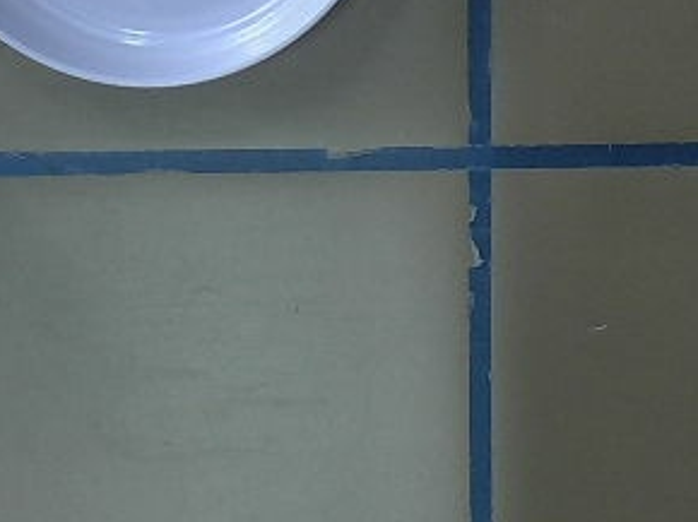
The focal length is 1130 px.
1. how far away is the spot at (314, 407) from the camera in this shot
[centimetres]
50.4cm
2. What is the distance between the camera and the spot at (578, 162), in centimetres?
47.1cm
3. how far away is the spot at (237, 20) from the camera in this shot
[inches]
18.1in
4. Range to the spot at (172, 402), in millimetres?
510mm
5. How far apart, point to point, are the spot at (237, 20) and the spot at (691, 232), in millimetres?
210mm
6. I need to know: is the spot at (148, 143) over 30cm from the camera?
Yes
